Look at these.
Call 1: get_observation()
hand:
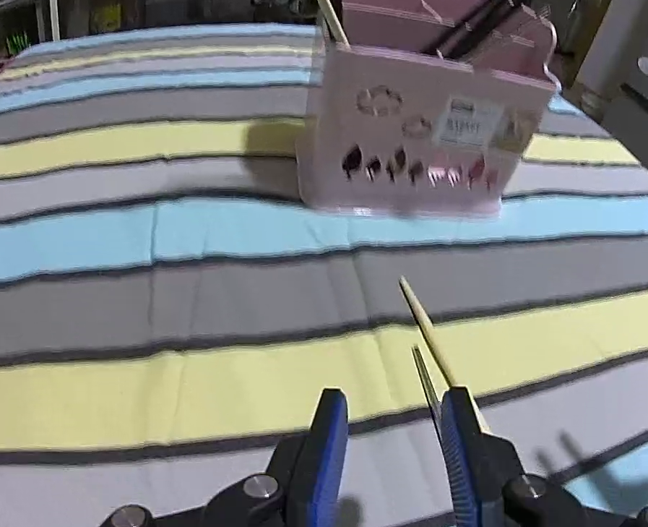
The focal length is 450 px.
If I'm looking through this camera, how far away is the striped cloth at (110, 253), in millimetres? Roughly 235 mm.
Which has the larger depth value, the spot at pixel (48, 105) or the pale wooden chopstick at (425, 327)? The spot at pixel (48, 105).
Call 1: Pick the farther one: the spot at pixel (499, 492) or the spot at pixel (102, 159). The spot at pixel (102, 159).
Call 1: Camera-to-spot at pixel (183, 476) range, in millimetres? Roughly 163 mm.
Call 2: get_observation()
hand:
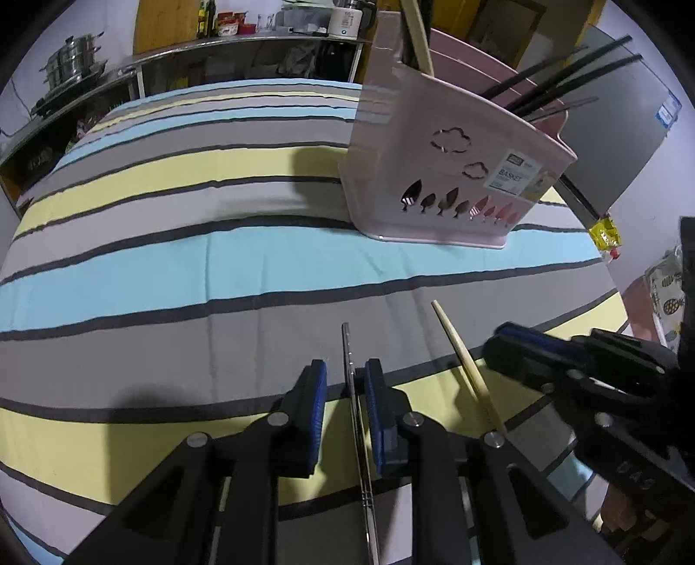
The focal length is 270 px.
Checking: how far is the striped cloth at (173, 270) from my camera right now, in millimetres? Roughly 129 mm.
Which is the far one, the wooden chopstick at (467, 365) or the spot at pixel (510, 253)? The spot at pixel (510, 253).
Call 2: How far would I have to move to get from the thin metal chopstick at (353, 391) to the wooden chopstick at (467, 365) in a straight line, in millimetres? Roughly 69 mm.
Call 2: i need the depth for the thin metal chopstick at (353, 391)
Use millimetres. Roughly 120 mm.
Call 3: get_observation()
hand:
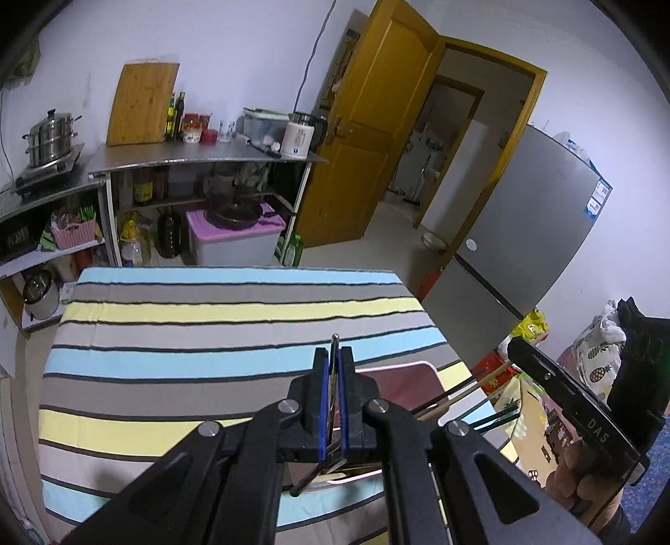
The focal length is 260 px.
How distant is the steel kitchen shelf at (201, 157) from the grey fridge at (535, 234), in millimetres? Roughly 1455 mm.
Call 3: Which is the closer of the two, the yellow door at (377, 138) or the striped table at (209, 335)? The striped table.
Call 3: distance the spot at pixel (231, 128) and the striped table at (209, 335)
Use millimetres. Roughly 1339 mm.
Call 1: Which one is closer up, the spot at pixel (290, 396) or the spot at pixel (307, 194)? The spot at pixel (290, 396).
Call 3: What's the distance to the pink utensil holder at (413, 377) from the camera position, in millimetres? Roughly 270 mm.
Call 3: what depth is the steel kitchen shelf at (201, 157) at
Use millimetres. Roughly 869 mm.
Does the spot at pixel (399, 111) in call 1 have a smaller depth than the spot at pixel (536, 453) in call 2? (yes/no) No.
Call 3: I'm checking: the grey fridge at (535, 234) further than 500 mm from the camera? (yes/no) Yes.
